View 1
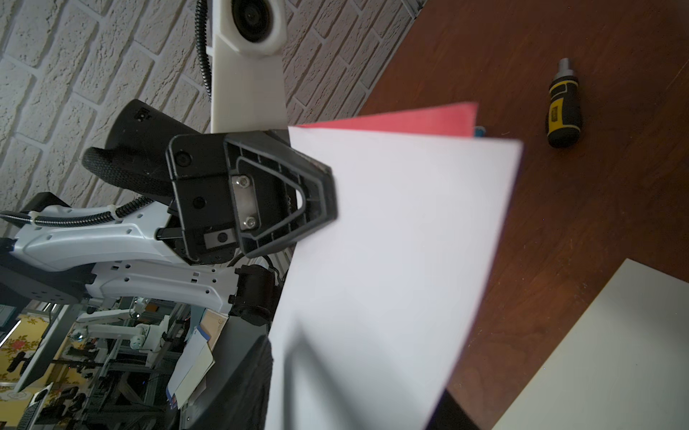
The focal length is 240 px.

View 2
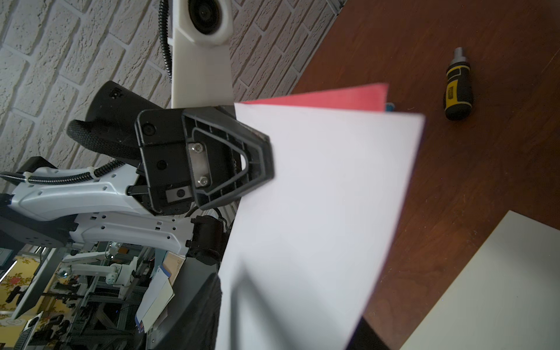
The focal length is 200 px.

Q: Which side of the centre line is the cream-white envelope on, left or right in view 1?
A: right
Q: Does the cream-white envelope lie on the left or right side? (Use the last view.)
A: right
